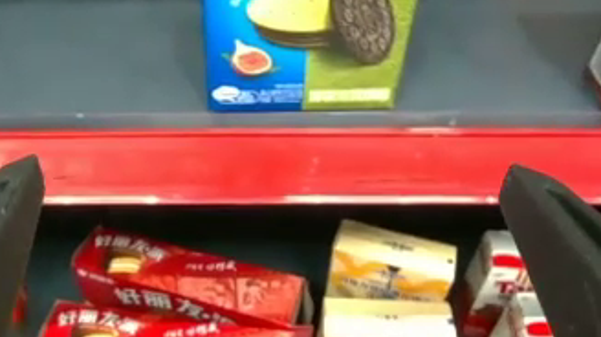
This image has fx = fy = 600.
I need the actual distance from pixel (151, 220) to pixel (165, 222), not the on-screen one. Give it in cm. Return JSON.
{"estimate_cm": 1.9}
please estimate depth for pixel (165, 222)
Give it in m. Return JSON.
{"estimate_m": 0.732}
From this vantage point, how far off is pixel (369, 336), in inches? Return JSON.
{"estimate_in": 21.3}
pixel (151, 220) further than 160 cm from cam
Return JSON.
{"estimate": false}
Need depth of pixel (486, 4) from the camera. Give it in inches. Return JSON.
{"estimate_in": 15.8}
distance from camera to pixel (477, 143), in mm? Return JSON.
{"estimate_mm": 323}
